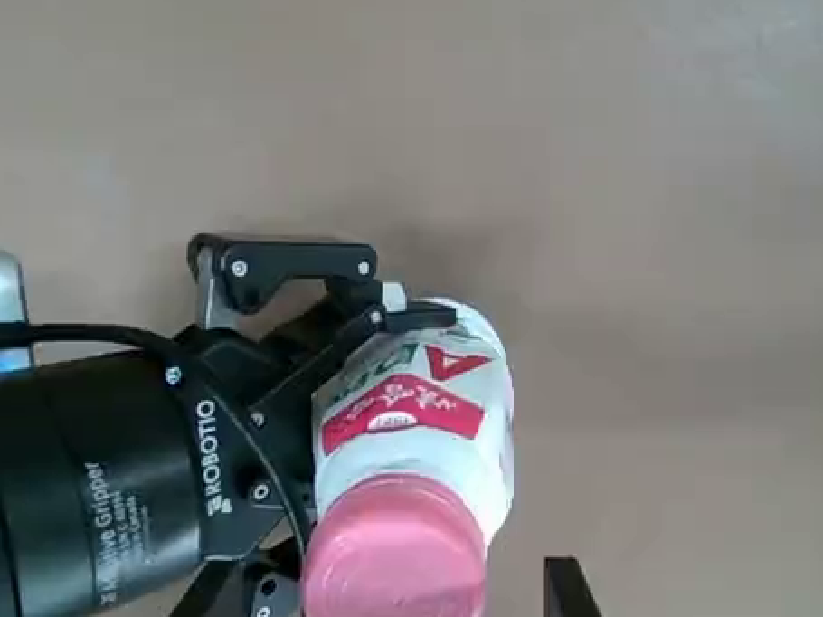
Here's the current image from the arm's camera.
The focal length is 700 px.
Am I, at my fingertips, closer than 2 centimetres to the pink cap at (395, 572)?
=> yes
